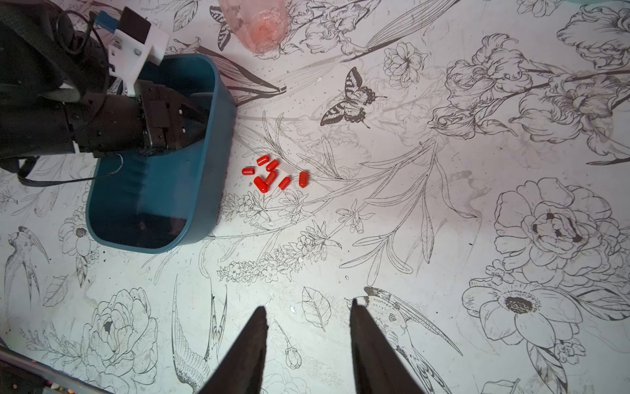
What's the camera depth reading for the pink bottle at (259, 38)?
That's 342 millimeters.
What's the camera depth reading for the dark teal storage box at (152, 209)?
That's 343 millimeters.
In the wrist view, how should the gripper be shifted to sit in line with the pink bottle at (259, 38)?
80 millimeters to the left and 133 millimeters up.
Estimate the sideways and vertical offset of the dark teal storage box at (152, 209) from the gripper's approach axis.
You'd move 246 millimeters to the left and 88 millimeters down.
